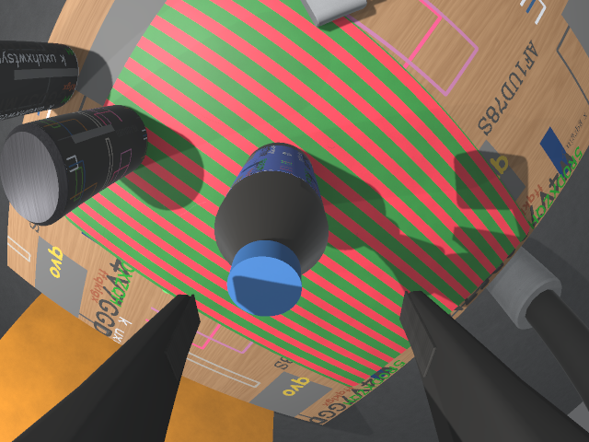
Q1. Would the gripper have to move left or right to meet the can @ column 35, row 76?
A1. left

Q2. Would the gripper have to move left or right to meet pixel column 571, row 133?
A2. right

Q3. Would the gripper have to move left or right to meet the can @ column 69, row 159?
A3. left

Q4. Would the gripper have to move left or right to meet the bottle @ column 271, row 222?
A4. left

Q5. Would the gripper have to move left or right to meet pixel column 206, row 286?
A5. left

